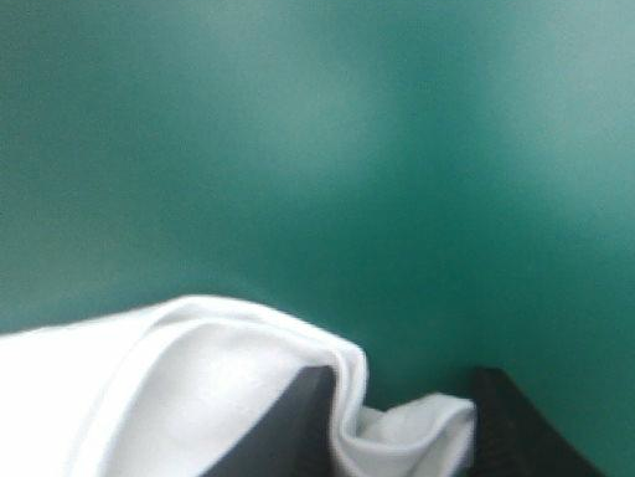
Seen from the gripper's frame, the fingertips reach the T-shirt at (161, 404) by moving 44 mm to the left, 8 mm up and 9 mm back.
